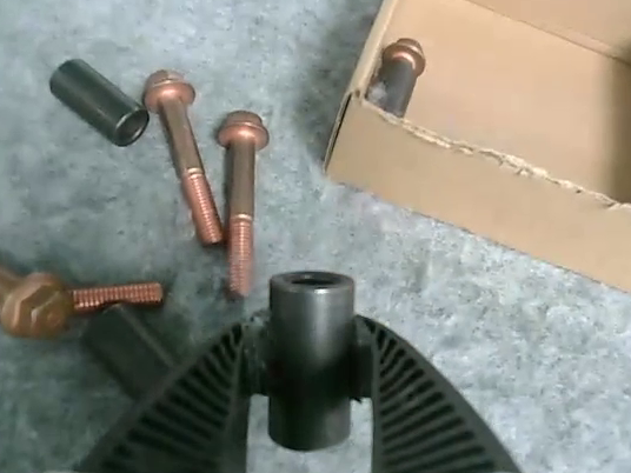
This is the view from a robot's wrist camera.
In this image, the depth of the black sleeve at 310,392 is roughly 11.3 centimetres.
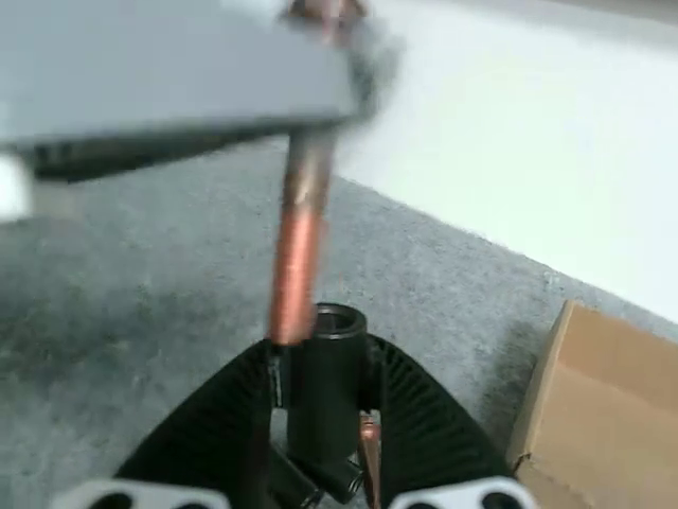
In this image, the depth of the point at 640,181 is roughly 39.9 centimetres.
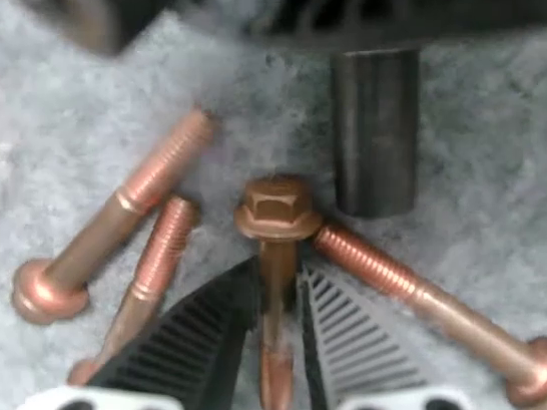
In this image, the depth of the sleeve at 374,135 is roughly 8.9 centimetres.
